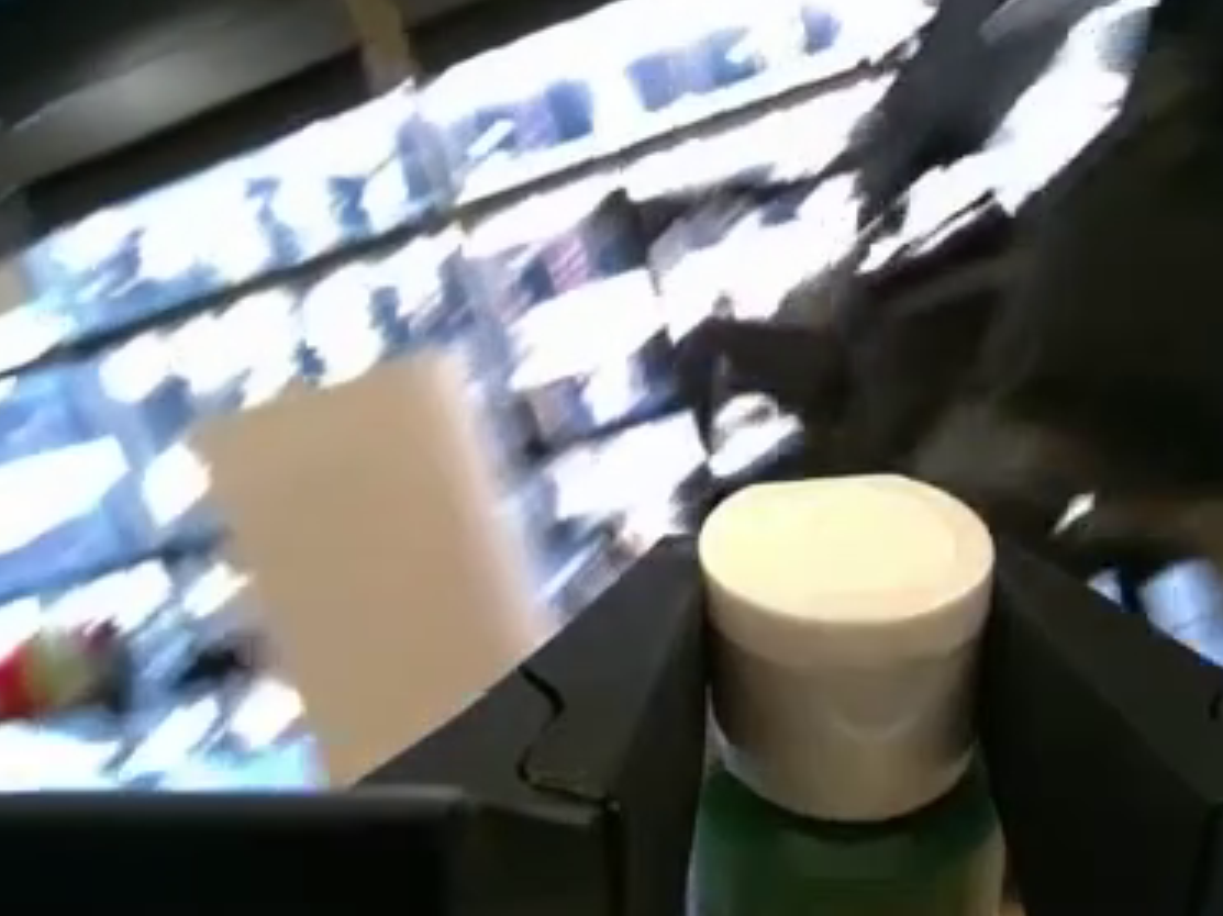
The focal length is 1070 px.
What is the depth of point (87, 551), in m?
3.933
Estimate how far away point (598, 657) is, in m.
0.076
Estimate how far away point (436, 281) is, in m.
3.576
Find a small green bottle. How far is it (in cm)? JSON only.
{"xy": [845, 864], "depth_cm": 9.3}
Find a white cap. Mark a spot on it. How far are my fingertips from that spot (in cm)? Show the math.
Where the fingertips would meet: pixel (834, 586), depth ≈ 11.0 cm
White cap: pixel (845, 558), depth ≈ 9.4 cm
Forward = object depth − fingertip depth = 9.4 − 11.0 = -1.6 cm
Right of the fingertips ≈ 0.0 cm
Down from the fingertips ≈ -0.5 cm
Straight-line distance = √(forward² + right² + down²) = √((-1.6)² + 0.0² + (-0.5)²) = 1.7 cm
